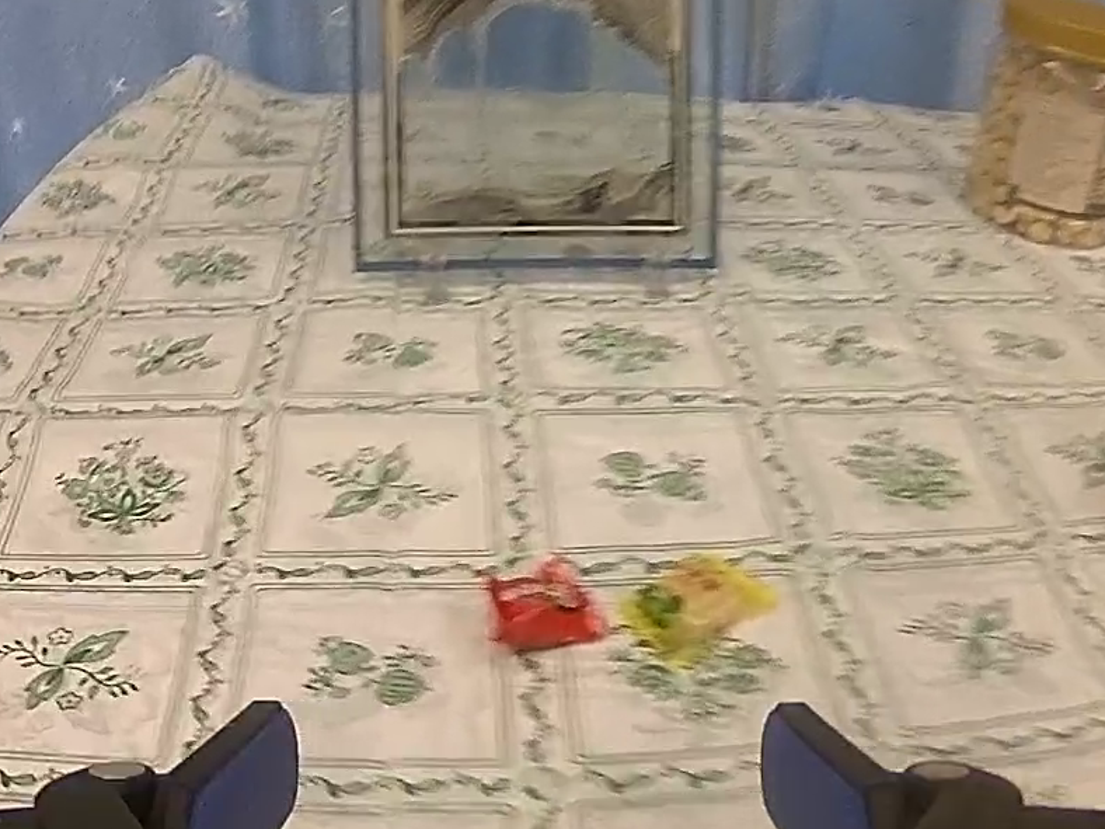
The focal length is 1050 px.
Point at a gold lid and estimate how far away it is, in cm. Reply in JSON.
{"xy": [1046, 18], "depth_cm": 50.6}
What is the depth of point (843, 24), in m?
0.78
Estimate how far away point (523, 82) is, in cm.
46.7
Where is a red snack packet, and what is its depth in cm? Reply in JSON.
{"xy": [540, 608], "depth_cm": 31.8}
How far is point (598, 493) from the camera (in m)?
0.38
